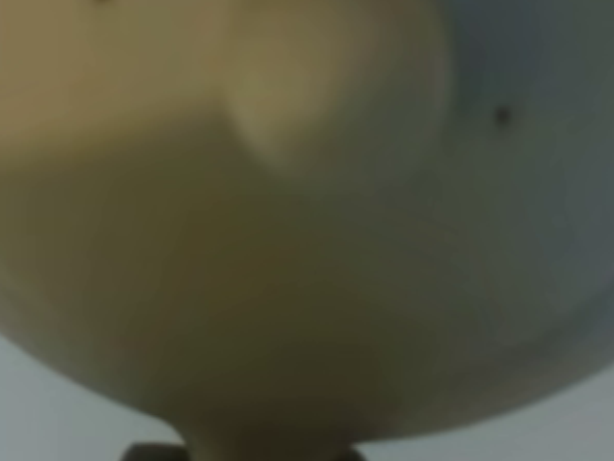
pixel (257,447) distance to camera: 105 mm
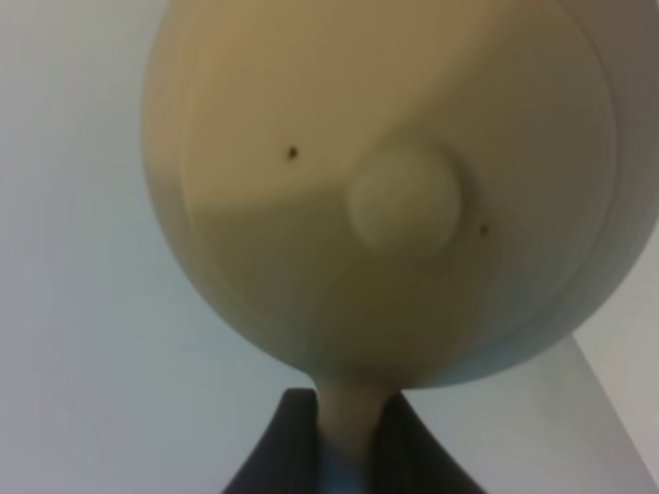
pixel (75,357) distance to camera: 254 mm
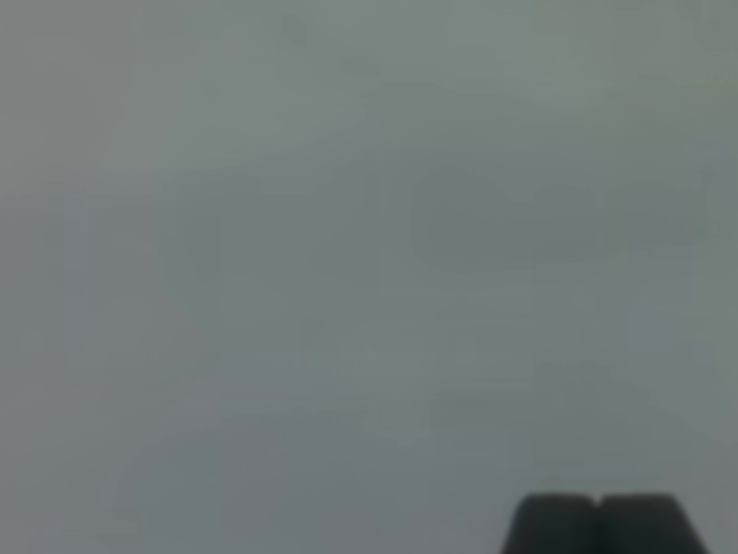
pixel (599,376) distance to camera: 363 mm
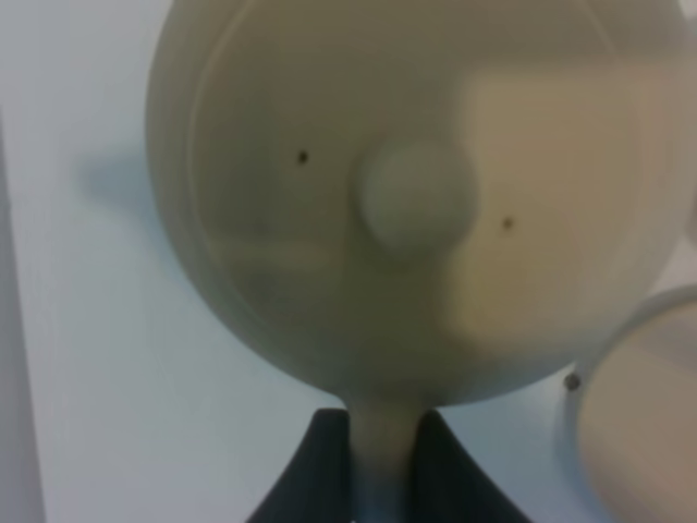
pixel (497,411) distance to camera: 282 mm
